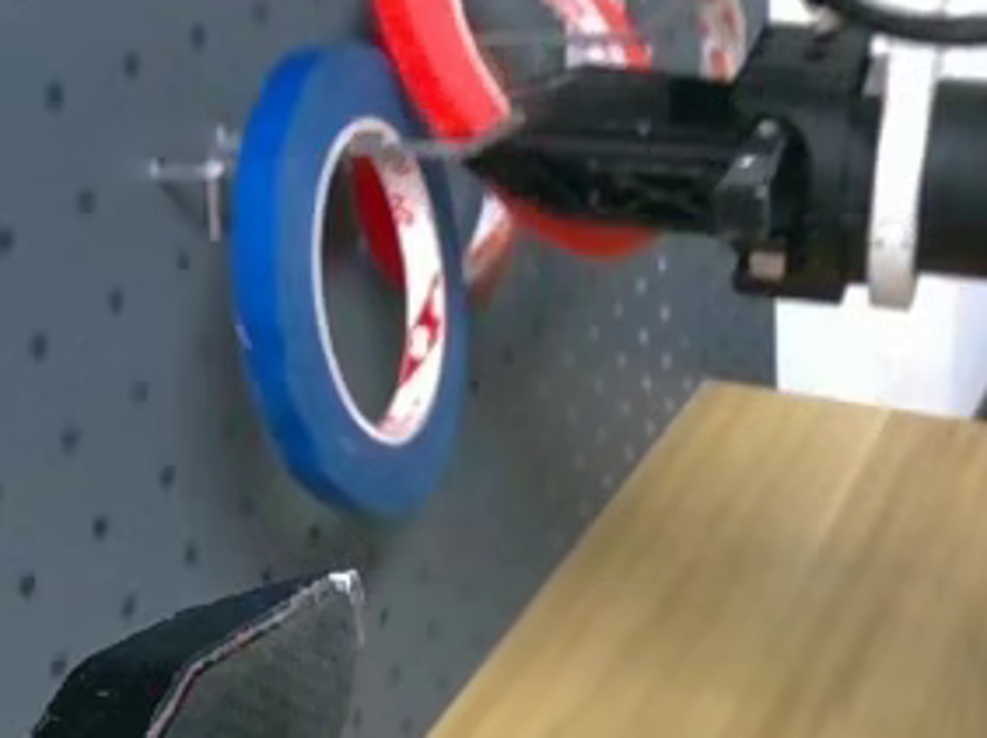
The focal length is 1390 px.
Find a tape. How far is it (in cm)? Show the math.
Position in the image: (330, 106)
Endpoints: (315, 49), (377, 513)
Apparent span = sqrt((377 - 315)^2 + (513 - 49)^2) = 468 px
Real span ≈ 12.3 cm
Depth = focal length * real span / apparent span = 1390 * 12.3 / 468 = 36.5 cm
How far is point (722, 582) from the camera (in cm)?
55.7
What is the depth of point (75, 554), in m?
0.310
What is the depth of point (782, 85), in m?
0.341
